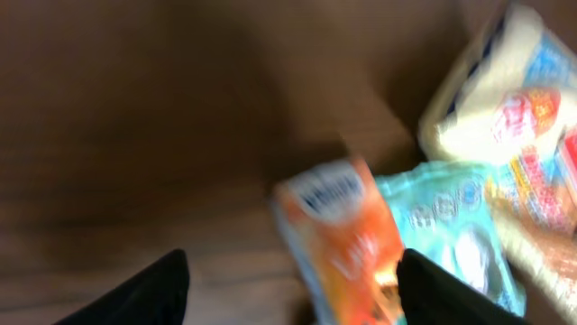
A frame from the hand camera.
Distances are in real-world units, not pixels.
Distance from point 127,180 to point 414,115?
Somewhere around 17.5 centimeters.
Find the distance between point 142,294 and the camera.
It's roughly 6.8 centimeters from the lens.
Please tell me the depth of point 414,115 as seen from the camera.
Roughly 19.9 centimeters from the viewpoint.
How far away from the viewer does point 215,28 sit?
Roughly 14.7 centimeters.
